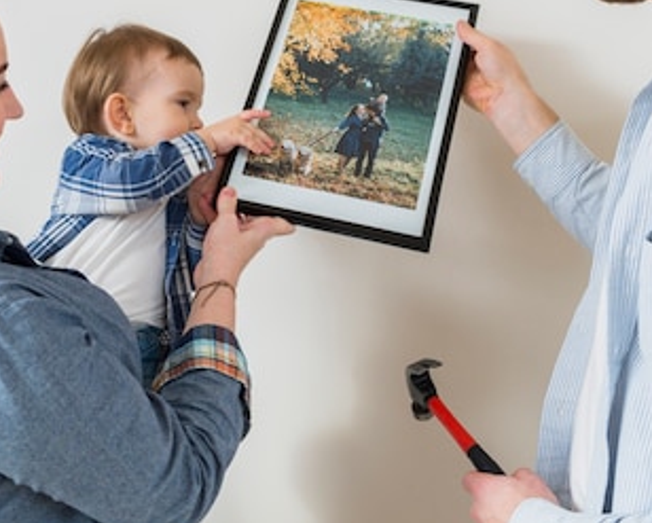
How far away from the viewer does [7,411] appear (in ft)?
3.47

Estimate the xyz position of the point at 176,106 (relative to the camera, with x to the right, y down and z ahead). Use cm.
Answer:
(-21, -22, 158)

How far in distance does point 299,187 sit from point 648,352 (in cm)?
57

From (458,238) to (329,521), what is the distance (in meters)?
0.52

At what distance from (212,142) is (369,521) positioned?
693mm

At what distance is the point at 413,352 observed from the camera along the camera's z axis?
1734 mm

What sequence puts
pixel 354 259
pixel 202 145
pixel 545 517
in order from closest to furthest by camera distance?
pixel 545 517 → pixel 202 145 → pixel 354 259

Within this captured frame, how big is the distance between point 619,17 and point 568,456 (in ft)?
2.17

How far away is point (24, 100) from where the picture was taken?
201 cm

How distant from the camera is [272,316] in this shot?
183 cm

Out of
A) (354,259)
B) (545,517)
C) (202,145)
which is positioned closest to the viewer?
(545,517)

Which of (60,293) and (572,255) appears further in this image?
(572,255)

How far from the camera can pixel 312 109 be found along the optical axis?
4.93 ft

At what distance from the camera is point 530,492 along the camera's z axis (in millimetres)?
1159

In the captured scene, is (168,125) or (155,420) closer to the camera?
(155,420)

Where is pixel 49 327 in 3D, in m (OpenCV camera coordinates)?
(-0.27, 0.06, 1.08)

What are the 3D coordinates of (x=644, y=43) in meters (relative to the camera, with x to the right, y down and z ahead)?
(0.45, -0.31, 1.55)

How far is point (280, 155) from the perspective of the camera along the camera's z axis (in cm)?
149

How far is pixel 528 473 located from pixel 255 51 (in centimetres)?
89

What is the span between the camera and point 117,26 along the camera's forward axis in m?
1.78

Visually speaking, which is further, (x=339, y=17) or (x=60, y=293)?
(x=339, y=17)

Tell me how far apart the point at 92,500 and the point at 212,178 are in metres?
0.54

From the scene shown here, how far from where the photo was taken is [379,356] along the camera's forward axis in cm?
177
